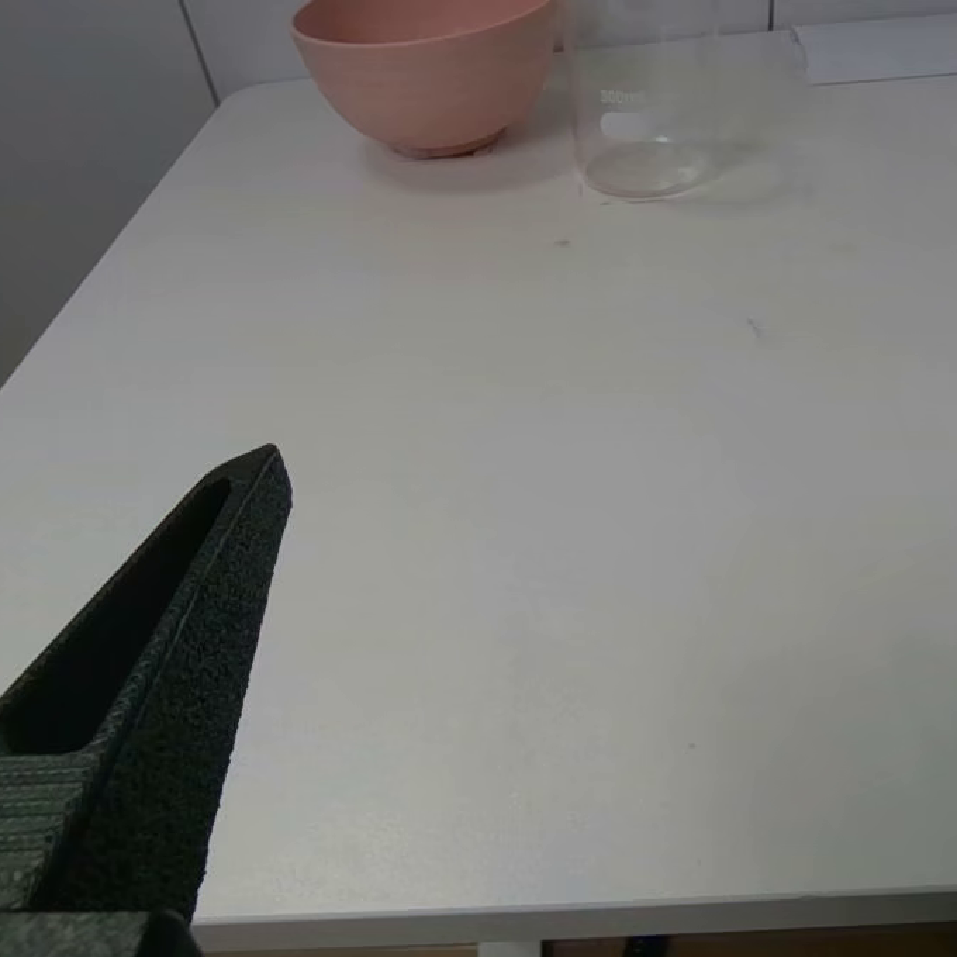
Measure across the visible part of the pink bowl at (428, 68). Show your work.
Actual size ≈ 12.2 cm
Edge pixels: (314, 78), (543, 78)
Size in the image = 543 − 314 = 229 px
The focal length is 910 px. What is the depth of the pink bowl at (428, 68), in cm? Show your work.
Distance = focal length × actual size / size in the image = 910 × 12.2 / 229 = 48.5 cm
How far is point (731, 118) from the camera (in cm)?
49.5
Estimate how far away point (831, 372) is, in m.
0.339
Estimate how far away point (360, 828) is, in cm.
23.0
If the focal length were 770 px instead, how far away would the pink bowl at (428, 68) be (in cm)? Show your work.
Distance = focal length × actual size / size in the image = 770 × 12.2 / 229 = 41.0 cm
